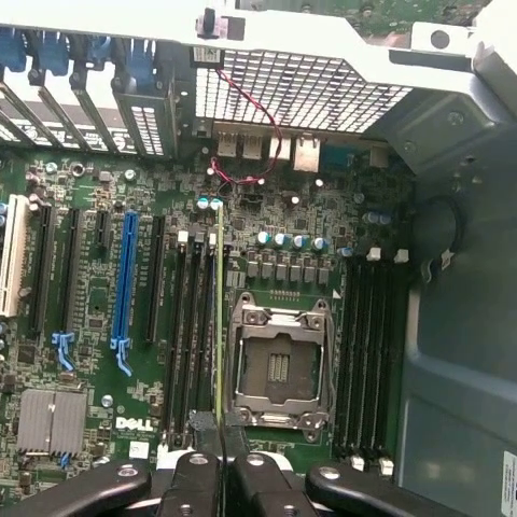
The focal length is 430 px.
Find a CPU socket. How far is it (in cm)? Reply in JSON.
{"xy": [278, 366], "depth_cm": 30.6}
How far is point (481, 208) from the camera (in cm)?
24.2
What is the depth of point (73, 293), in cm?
30.8
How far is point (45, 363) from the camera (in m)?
0.306
